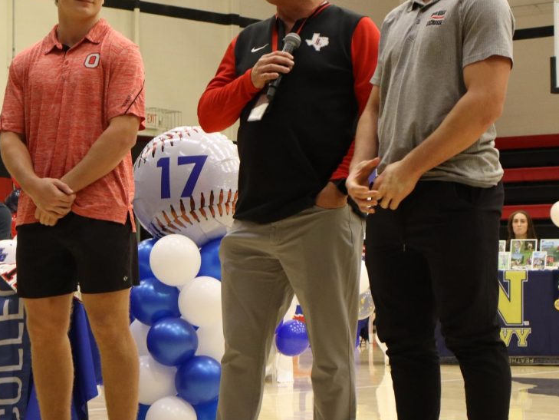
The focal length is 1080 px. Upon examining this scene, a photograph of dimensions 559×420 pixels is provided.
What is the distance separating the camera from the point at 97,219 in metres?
3.20

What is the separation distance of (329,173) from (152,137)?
40.4 feet

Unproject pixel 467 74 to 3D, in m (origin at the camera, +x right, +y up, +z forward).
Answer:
(0.46, 0.33, 2.63)

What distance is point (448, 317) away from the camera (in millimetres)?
2646

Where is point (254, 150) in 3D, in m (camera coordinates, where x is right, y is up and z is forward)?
(-0.07, 0.16, 2.93)

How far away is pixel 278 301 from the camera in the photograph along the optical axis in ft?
9.88

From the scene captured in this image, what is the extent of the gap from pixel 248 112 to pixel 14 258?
172cm

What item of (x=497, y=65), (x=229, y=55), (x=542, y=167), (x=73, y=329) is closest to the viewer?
(x=497, y=65)

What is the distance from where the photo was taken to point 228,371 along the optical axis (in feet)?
9.77

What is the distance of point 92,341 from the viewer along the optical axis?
4434mm

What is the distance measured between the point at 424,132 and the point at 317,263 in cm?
46

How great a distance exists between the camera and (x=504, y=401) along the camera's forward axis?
105 inches

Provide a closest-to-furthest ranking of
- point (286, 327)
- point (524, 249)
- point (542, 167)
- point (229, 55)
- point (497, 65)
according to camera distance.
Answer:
1. point (497, 65)
2. point (229, 55)
3. point (286, 327)
4. point (524, 249)
5. point (542, 167)

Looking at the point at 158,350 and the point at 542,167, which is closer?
the point at 158,350

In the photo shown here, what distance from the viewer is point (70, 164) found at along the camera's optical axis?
3.25 metres

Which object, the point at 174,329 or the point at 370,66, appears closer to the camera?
the point at 370,66

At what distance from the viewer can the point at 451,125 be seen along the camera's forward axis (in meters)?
2.58

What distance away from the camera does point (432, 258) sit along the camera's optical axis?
2.65 m

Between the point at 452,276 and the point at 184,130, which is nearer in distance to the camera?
the point at 452,276

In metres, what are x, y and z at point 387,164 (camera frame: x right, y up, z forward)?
(0.28, 0.12, 2.74)

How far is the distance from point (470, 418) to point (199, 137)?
220cm

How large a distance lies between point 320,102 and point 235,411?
0.87 meters

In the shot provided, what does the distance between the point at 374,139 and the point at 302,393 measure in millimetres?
3835
